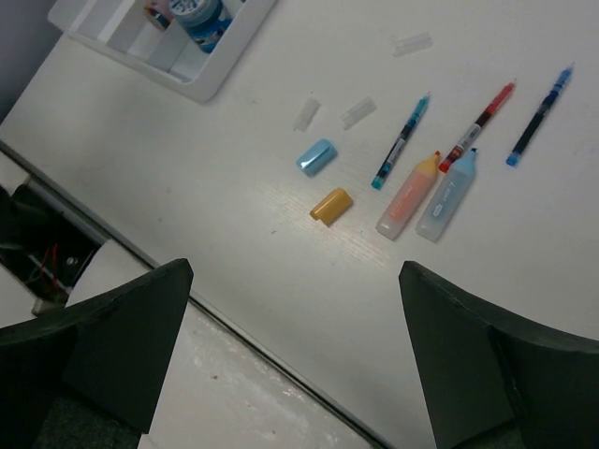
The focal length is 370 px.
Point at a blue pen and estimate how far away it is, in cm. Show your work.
Location: (421, 108)
Endpoints: (374, 188), (429, 93)
Size in the image = √((429 - 374)² + (188 - 93)²) = 110 px
Real size ≈ 12.3 cm
Distance = focal length · real size / size in the image = 370 · 12.3 / 110 = 41.4 cm
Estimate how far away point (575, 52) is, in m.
0.367
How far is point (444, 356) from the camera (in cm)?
10.2
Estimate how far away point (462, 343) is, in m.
0.089
